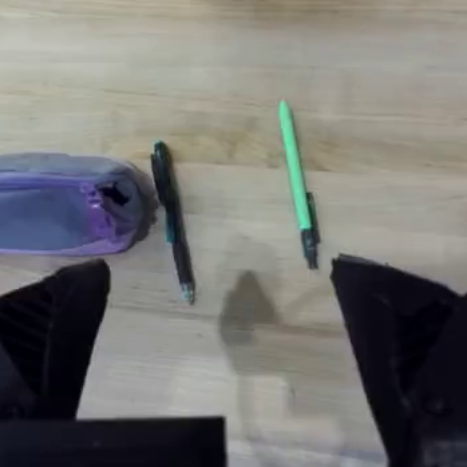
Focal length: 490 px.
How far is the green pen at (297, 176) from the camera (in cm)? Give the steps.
True span ≈ 14.6 cm
Edge pixels: (282, 100), (316, 268)
Span in the image = √((316 − 282)² + (268 − 100)²) = 171 px
Depth = focal length × true span / span in the image = 490 × 14.6 / 171 = 41.8 cm
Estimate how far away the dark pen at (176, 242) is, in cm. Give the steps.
True span ≈ 14.3 cm
Edge pixels: (158, 142), (188, 302)
Span in the image = √((188 − 158)² + (302 − 142)²) = 163 px
Depth = focal length × true span / span in the image = 490 × 14.3 / 163 = 43.0 cm
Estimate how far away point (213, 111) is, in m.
0.44
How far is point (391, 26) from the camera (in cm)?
41.9
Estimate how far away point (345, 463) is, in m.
0.38
